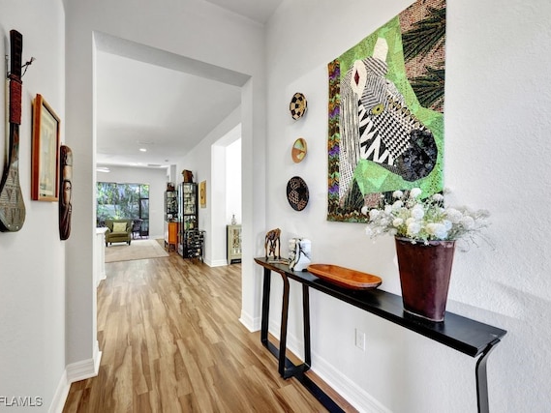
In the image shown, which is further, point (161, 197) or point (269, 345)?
point (161, 197)

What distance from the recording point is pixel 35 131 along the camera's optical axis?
1.26 m

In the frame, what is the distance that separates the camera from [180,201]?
677cm

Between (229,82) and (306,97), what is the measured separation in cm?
109

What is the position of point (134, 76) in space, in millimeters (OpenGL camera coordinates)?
(-1736, 1605, -3145)

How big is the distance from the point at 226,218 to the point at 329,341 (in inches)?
164

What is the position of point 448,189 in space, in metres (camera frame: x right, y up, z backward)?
(0.76, 0.08, -1.06)

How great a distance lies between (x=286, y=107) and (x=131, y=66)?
1.99 metres

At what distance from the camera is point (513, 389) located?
2.95 feet

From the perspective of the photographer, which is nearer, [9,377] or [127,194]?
[9,377]

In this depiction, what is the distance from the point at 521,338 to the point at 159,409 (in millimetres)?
1918

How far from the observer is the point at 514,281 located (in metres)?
0.89

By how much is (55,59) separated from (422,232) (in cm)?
228

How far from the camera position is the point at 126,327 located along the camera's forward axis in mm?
2642

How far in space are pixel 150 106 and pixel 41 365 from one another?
3693mm

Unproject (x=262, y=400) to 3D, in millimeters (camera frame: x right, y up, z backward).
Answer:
(-76, -1258, -1614)

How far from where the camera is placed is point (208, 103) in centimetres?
385

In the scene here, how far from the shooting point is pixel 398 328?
129 centimetres

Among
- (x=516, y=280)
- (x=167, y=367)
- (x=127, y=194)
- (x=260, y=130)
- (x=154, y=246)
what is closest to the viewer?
(x=516, y=280)

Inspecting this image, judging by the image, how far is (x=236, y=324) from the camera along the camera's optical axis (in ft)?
8.75

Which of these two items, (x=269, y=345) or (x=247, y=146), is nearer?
(x=269, y=345)

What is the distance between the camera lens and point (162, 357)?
209 cm

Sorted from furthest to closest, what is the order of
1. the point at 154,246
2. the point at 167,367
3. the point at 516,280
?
the point at 154,246 > the point at 167,367 > the point at 516,280
